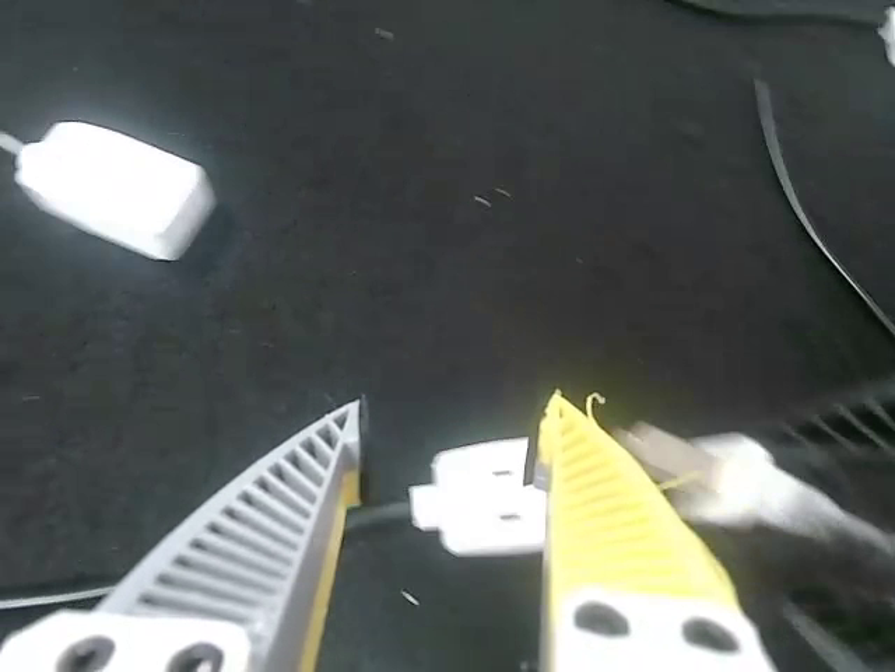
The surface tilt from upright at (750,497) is 46°.
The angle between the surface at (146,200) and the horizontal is 5°.
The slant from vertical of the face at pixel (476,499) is 76°.
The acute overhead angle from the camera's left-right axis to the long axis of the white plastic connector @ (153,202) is 22°.
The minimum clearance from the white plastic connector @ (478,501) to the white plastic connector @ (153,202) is 104 millimeters.
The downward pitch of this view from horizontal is 65°.
